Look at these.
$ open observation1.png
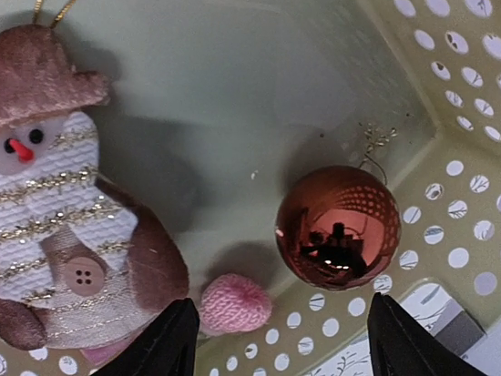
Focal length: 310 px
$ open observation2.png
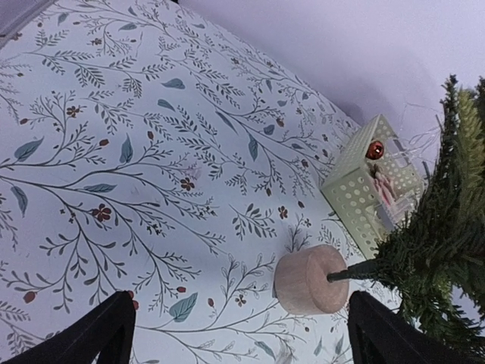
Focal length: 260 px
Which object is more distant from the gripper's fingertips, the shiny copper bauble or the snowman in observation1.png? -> the snowman
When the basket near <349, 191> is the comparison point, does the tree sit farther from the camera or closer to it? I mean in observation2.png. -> closer
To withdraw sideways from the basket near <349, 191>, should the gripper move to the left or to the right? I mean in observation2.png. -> left
